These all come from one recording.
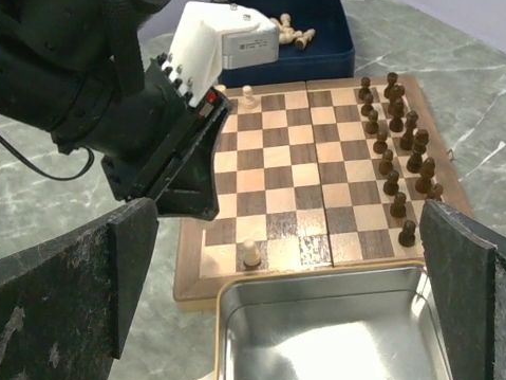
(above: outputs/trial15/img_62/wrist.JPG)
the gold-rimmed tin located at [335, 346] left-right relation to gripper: Right
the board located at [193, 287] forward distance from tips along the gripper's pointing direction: 9.0 centimetres
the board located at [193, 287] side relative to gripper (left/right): Left
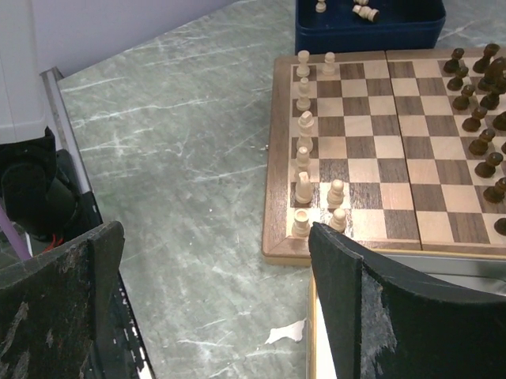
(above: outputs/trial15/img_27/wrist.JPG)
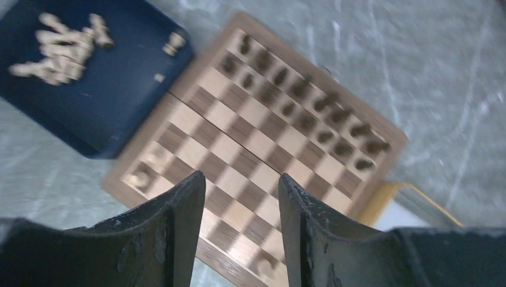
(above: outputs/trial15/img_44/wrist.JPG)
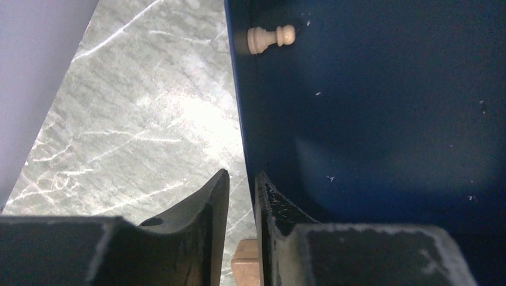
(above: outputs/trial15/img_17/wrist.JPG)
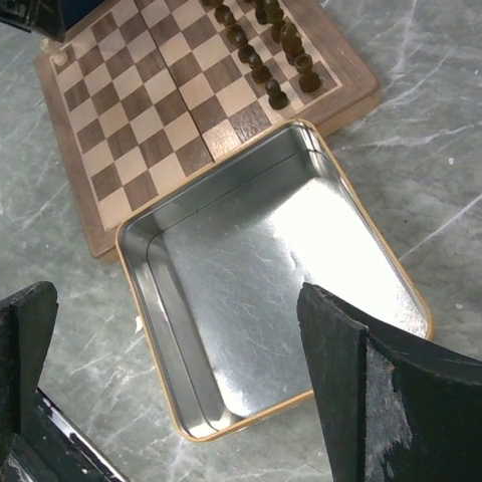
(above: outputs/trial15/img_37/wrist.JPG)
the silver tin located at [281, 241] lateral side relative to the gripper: Right
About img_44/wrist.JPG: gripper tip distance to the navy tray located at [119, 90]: 27.2 centimetres
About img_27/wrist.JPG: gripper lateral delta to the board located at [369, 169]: Right 15.2 centimetres
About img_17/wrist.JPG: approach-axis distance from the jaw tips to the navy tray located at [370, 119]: 3.9 centimetres
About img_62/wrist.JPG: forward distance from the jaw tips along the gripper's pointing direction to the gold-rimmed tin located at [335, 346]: 4.4 centimetres
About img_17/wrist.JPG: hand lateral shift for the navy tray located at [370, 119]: Right 8.3 centimetres
